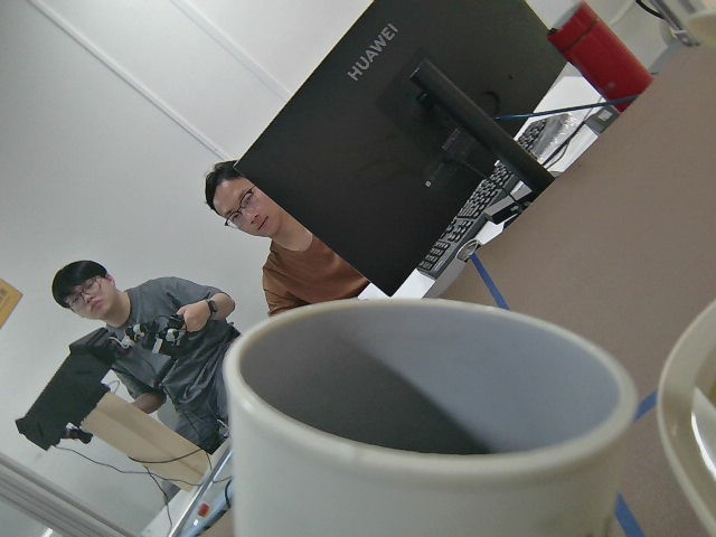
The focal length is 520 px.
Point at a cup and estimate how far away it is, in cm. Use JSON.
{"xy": [396, 416], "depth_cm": 15.6}
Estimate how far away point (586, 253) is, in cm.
53.3
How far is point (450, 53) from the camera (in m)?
0.823
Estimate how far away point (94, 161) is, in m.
2.593
